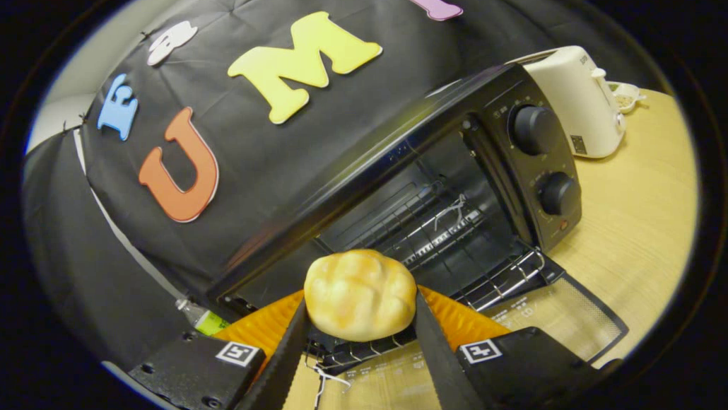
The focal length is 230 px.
(1) quick q: the black toaster oven seen at <526, 156> farther from cam than the green label seen at <204, 319>?
Solution: No.
(2) quick q: the pale golden bread roll seen at <359, 294> farther from cam than the spot at <440, 196>?
Solution: No.
(3) quick q: the spot at <495, 241> farther from cam than the spot at <185, 230>?
Solution: No.
(4) quick q: the spot at <353, 309> farther from cam than the spot at <225, 61>?
Solution: No.
(5) quick q: the spot at <433, 184> farther from cam than the spot at <186, 138>?
Solution: No.
(6) How far apart, point to point, are the black toaster oven seen at <526, 156> and the pale golden bread roll seen at <359, 294>? Roughly is fine.
Solution: 0.14 metres.
(7) Work out how far the green label seen at <204, 319> is from the spot at <353, 309>. Roughly is fine.
Solution: 0.37 metres.
